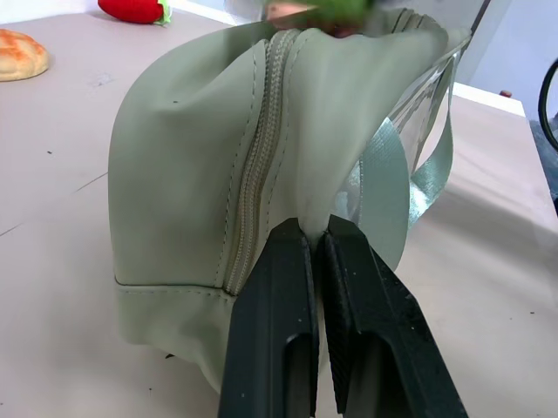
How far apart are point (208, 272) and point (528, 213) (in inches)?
14.52

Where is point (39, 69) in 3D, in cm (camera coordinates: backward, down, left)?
(-38.2, -15.8, 27.1)

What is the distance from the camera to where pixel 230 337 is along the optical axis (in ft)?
0.198

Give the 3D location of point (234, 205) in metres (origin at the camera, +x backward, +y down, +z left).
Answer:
(-0.110, -0.001, 0.015)

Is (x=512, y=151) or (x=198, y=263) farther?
(x=512, y=151)

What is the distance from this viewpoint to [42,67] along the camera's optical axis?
1.267 ft

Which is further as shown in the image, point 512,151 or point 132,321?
point 512,151

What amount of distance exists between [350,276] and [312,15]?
0.085 meters

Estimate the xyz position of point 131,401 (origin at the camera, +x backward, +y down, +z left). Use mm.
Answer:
(-161, 91, 71)

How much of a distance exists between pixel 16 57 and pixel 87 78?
0.223 feet

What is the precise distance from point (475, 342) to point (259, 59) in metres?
0.225

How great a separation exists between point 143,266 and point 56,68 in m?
0.416

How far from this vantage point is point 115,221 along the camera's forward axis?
11.0cm

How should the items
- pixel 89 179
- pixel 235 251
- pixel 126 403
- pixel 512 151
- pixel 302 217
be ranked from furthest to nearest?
pixel 512 151 → pixel 89 179 → pixel 126 403 → pixel 235 251 → pixel 302 217

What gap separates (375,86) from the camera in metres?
0.096

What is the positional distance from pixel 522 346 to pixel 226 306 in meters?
0.216

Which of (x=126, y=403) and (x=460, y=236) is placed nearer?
(x=126, y=403)

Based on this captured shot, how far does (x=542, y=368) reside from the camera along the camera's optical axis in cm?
21.6

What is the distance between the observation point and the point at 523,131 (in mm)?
549

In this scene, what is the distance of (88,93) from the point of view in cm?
37.8

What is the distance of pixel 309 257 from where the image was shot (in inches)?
2.88

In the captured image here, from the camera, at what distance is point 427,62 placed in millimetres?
119

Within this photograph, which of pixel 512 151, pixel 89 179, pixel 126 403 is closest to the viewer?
pixel 126 403
